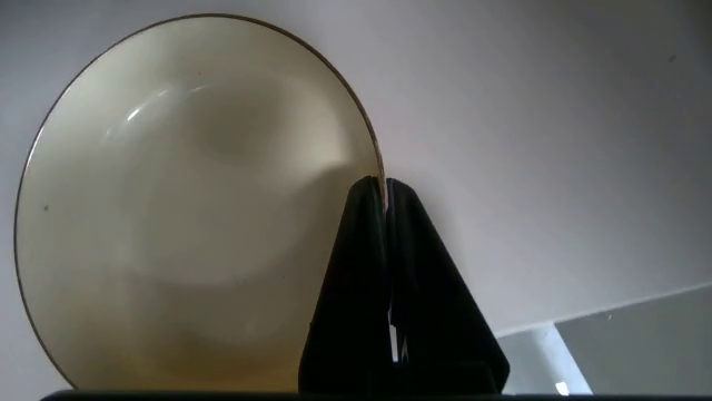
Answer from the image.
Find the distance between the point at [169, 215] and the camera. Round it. 18 cm
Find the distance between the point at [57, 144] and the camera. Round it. 16 cm
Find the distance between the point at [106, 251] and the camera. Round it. 18 cm
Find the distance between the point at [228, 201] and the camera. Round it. 18 cm
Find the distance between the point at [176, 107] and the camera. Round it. 19 cm
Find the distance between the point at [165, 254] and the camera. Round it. 18 cm
